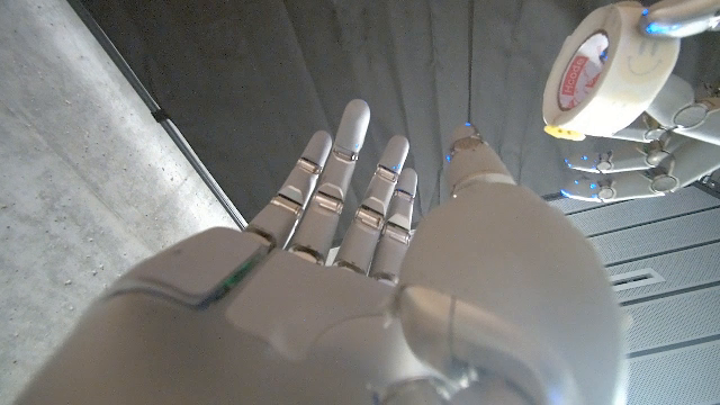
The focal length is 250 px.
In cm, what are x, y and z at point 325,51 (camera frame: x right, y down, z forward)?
(-8.8, -33.6, 56.8)

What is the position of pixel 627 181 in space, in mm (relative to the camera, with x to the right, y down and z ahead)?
(209, -22, 199)

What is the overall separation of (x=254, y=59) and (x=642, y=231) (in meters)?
2.000

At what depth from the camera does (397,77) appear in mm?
609

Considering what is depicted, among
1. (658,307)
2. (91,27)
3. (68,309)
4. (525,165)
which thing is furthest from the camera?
(658,307)

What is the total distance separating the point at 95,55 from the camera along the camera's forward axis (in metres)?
0.537

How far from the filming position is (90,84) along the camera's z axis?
0.537m

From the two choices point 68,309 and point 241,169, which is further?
point 241,169

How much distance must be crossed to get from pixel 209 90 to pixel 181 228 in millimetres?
364

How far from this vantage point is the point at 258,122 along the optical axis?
65.4 cm

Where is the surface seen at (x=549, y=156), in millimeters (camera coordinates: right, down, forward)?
(565, -153, 763)

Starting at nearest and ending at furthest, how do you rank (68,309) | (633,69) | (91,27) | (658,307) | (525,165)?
(633,69), (68,309), (91,27), (525,165), (658,307)

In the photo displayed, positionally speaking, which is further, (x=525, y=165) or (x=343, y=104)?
(x=525, y=165)

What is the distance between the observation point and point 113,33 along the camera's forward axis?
0.522 m

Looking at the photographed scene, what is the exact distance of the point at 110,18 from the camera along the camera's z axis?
0.508 meters

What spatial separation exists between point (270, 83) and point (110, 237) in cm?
45.7

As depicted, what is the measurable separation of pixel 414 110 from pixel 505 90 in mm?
236

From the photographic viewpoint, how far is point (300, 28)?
541 mm

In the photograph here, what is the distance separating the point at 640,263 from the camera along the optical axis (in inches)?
51.26

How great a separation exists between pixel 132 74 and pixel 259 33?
311mm

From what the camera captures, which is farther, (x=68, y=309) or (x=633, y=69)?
(x=68, y=309)

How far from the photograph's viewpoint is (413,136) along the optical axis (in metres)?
0.703

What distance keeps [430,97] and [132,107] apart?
733mm
